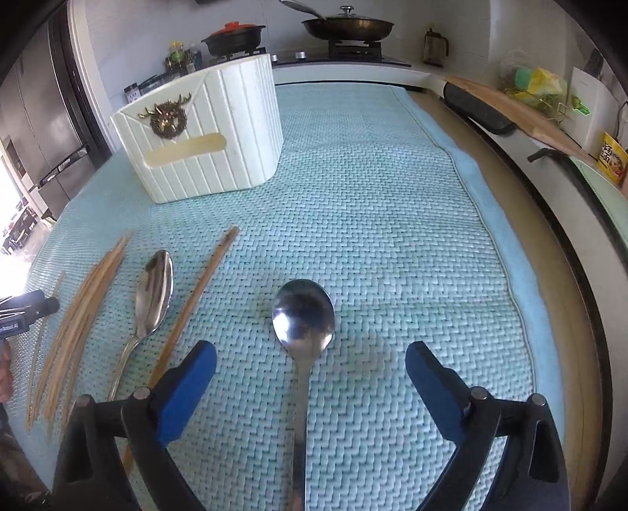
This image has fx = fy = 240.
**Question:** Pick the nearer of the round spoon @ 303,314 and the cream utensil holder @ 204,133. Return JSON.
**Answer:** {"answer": "round spoon"}

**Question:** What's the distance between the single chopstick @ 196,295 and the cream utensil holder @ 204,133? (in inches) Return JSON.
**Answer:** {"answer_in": 5}

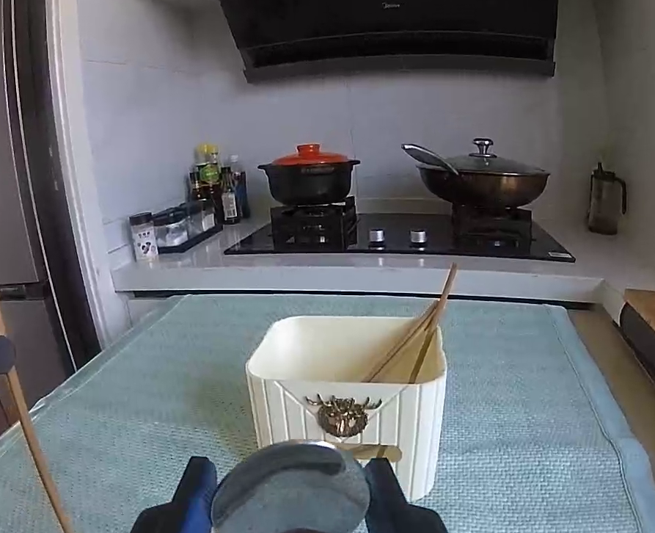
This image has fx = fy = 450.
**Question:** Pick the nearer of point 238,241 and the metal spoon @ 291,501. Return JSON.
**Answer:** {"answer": "metal spoon @ 291,501"}

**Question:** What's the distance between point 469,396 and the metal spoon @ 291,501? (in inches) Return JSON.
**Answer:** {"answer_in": 18}

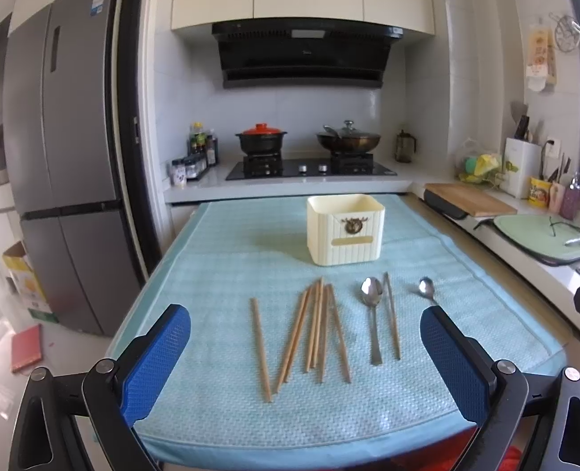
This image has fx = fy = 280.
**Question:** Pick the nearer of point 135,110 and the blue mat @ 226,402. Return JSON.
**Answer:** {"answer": "blue mat @ 226,402"}

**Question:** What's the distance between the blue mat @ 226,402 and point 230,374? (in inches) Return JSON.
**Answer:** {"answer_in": 2}

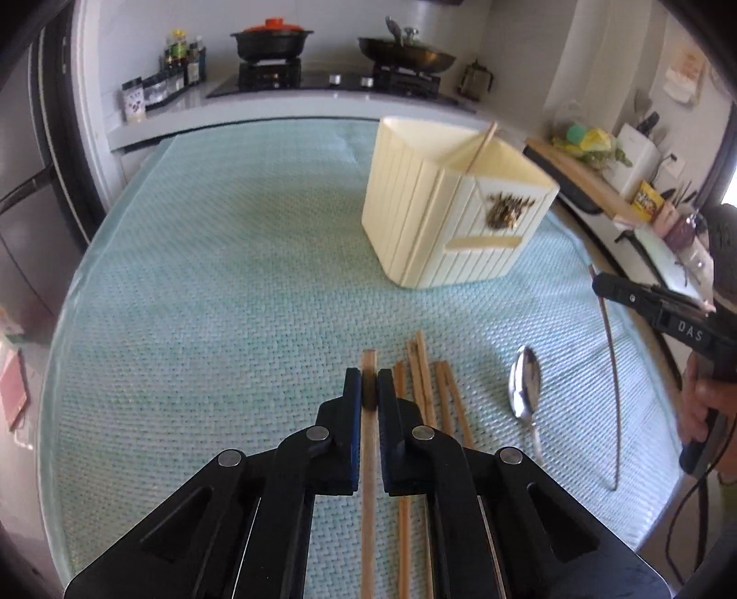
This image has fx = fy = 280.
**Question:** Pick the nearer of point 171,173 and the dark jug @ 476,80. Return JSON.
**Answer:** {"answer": "point 171,173"}

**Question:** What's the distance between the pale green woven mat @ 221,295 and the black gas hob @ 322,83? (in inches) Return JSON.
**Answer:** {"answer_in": 27}

